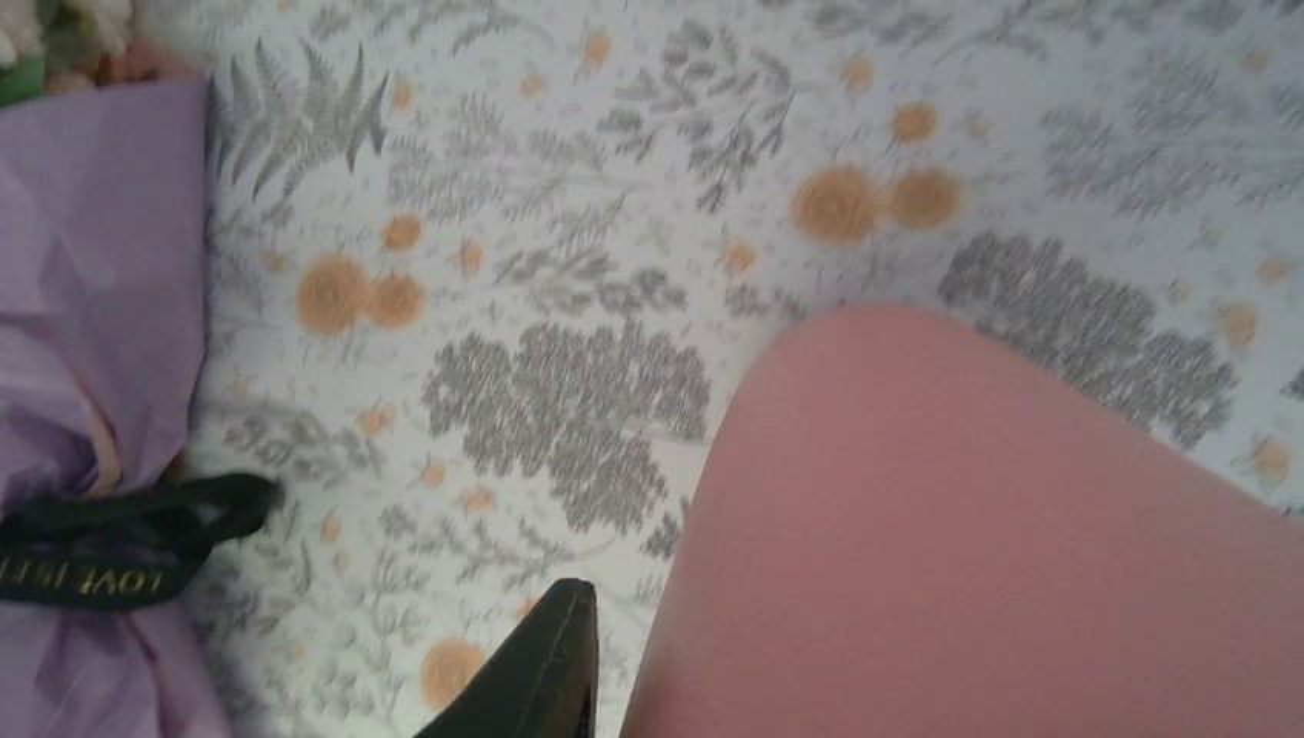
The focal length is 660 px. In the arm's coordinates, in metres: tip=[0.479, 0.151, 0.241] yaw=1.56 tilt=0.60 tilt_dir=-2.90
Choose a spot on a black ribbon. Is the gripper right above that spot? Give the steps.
Black ribbon: at (106, 552)
Going straight down, the gripper lands at: (757, 507)
Gap right in the picture ≈ -0.321 m
Gap up in the picture ≈ -0.020 m
Picture right, in the arm's axes = (cos(yaw), sin(yaw)) = (cos(1.56), sin(1.56)) = (0.011, 1.000)
Picture up, in the arm's axes = (-sin(yaw), cos(yaw)) = (-1.000, 0.011)
Move = gap right * picture right + gap up * picture up = -0.321 * (0.011, 1.000) + (-0.020) * (-1.000, 0.011) = (0.016, -0.321) m
Target = tip + move = (0.479, 0.151) + (0.016, -0.321) = (0.495, -0.170) m
Length of the move = sqrt(0.016^2 + (-0.321)^2) = 0.321 m
Lined up (within 0.02 m)? 0.321 >= 0.02, so no
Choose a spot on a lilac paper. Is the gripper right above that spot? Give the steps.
Lilac paper: at (102, 149)
Going straight down, the gripper lands at: (757, 507)
Gap right in the picture ≈ -0.318 m
Gap up in the picture ≈ 0.181 m
Picture right, in the arm's axes = (cos(yaw), sin(yaw)) = (cos(1.56), sin(1.56)) = (0.011, 1.000)
Picture up, in the arm's axes = (-sin(yaw), cos(yaw)) = (-1.000, 0.011)
Move = gap right * picture right + gap up * picture up = -0.318 * (0.011, 1.000) + 0.181 * (-1.000, 0.011) = (-0.184, -0.316) m
Target = tip + move = (0.479, 0.151) + (-0.184, -0.316) = (0.295, -0.165) m
Length of the move = sqrt((-0.184)^2 + (-0.316)^2) = 0.366 m
Lined up (within 0.02 m)? 0.366 >= 0.02, so no
